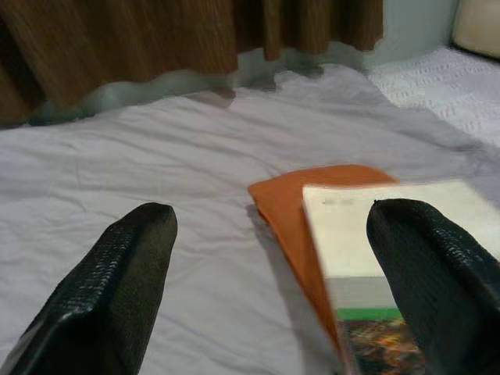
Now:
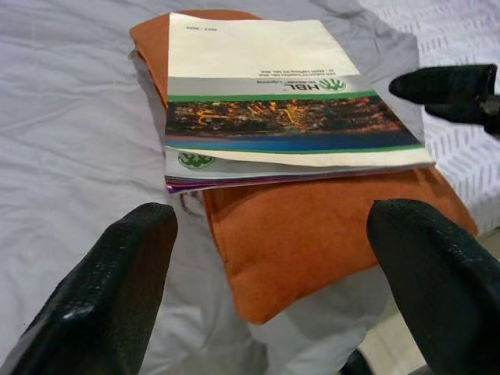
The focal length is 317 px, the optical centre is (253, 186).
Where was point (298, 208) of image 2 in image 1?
out of view
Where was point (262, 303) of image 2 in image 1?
out of view
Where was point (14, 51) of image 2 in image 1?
hidden
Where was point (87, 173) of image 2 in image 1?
[213, 354]
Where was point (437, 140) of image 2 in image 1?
out of view
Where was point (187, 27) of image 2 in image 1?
[323, 203]
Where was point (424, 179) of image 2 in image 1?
out of view
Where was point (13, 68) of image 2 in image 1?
hidden
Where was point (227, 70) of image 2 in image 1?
hidden
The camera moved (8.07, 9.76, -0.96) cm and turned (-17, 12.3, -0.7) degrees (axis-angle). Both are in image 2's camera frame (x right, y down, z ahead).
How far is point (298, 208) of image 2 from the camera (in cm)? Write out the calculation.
Match in image 1: out of view, so can't triangulate
Depth by eye ≈ 22.6 cm
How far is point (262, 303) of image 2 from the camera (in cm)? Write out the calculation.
Match in image 1: out of view, so can't triangulate
Depth by eye ≈ 21.0 cm
